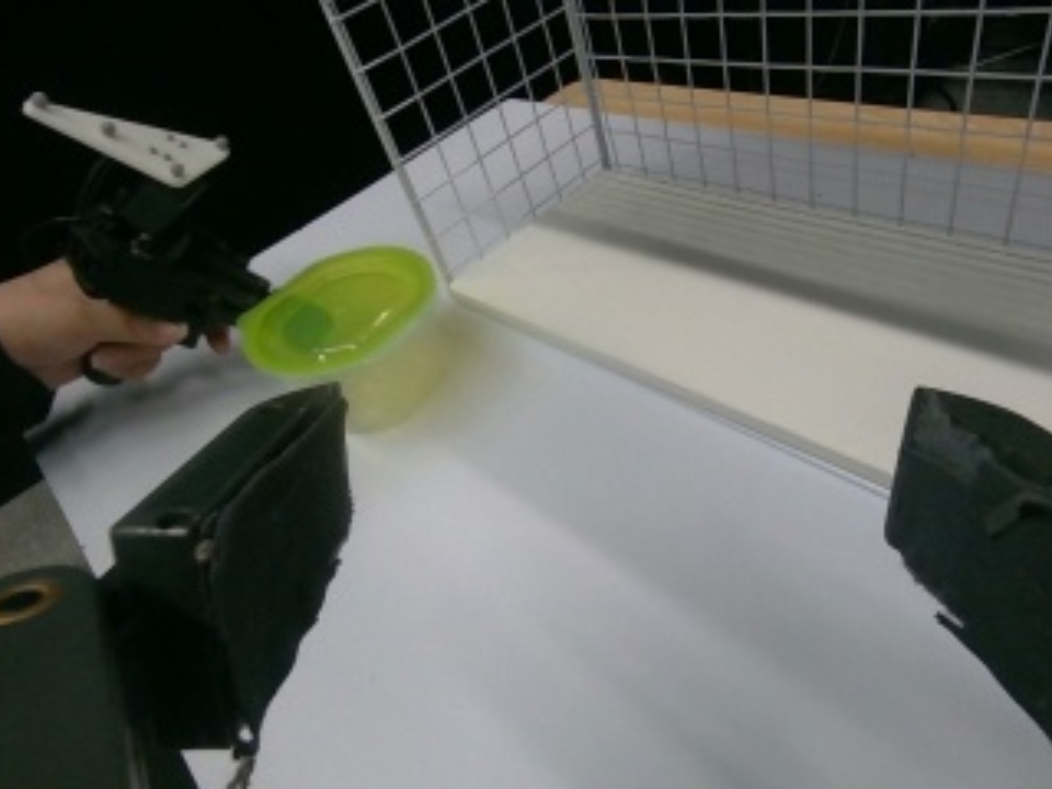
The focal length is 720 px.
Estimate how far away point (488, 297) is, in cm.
43.0
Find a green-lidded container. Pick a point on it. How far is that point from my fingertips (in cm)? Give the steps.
Where the fingertips would meet: at (604, 435), depth ≈ 11.2 cm
Green-lidded container: at (343, 320), depth ≈ 41.1 cm
Forward = object depth - fingertip depth = 41.1 - 11.2 = 29.9 cm
Right of the fingertips ≈ -12.6 cm
Down from the fingertips ≈ -4.9 cm
Straight-line distance = √(forward² + right² + down²) = √(29.9² + (-12.6)² + (-4.9)²) = 32.8 cm
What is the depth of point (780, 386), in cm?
31.6
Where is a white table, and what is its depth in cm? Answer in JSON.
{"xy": [576, 593], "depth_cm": 28.5}
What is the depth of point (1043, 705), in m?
0.068
